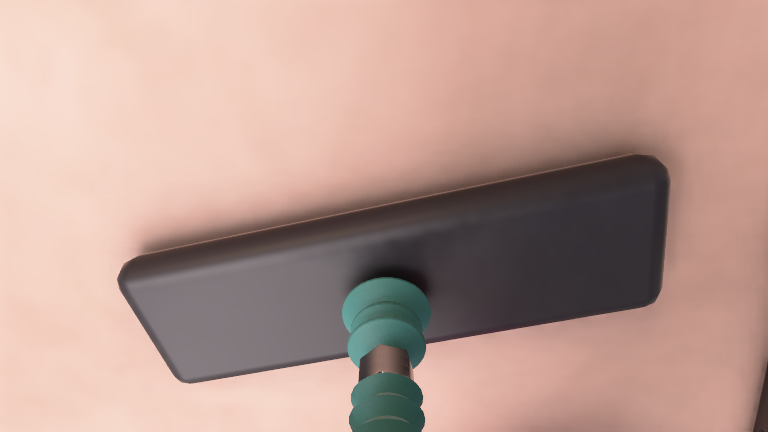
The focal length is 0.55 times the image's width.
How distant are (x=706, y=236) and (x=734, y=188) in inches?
0.65

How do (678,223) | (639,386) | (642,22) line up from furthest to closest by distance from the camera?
(639,386), (678,223), (642,22)

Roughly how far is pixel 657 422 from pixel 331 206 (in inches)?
6.22

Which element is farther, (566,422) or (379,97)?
(566,422)

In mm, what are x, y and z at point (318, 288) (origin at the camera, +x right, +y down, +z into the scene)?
(-19, 21, 125)

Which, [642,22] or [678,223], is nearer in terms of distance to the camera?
[642,22]

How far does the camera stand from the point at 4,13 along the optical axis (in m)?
0.10

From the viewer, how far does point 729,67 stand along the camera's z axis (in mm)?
111

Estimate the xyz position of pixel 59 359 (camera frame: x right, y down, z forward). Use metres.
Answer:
(-0.118, 0.052, 0.158)

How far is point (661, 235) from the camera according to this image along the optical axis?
117 mm

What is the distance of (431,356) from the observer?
157 mm

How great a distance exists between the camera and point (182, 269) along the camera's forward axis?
0.404ft

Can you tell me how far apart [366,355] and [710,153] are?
0.361ft

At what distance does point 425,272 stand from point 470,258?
0.01 metres

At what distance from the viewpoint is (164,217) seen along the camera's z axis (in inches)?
5.16

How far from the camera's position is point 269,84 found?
113 millimetres

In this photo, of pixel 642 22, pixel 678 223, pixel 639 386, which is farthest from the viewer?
pixel 639 386

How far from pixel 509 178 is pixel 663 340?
0.09 meters

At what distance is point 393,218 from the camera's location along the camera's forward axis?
0.385 ft

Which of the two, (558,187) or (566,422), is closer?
(558,187)

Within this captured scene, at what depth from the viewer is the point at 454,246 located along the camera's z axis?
11.8 centimetres

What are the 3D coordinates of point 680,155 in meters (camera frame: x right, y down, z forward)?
(0.083, -0.017, 0.122)

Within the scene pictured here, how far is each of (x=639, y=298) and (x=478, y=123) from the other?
7.0 centimetres
